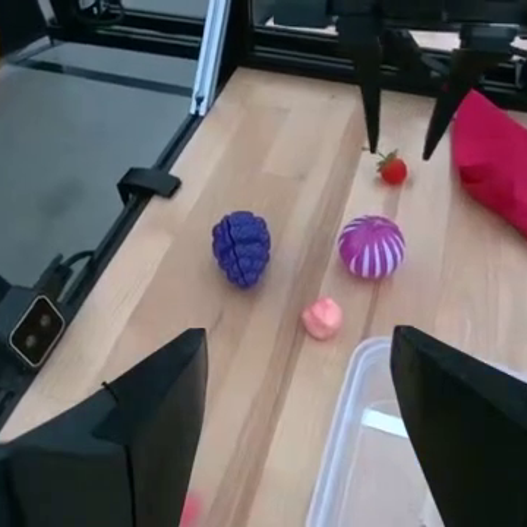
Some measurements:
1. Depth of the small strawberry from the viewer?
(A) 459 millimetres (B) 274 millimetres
A
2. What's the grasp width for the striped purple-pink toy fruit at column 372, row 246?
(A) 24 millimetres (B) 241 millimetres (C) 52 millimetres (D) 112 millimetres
C
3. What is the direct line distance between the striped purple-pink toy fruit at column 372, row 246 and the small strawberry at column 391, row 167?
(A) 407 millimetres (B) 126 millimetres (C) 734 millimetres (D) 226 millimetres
B
